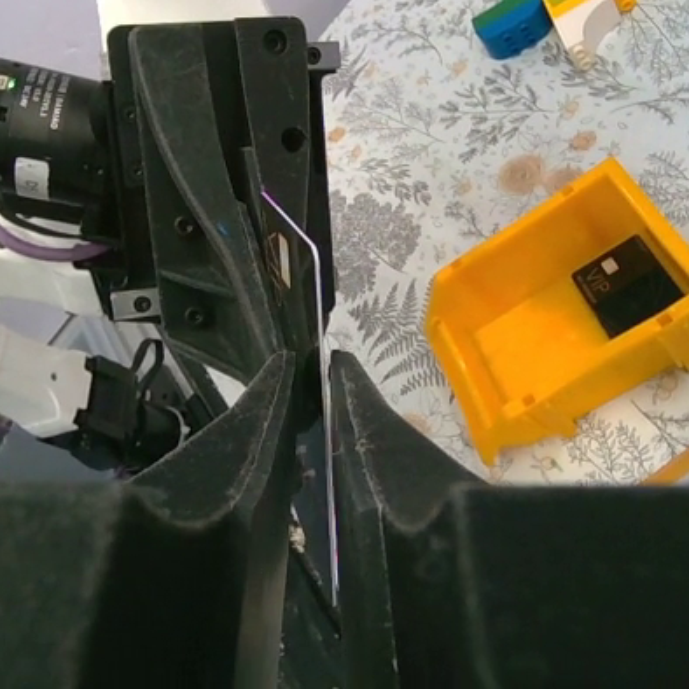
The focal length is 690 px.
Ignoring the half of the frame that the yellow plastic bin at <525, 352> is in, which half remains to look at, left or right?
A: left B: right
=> A
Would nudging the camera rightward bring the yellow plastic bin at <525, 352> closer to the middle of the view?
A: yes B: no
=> A
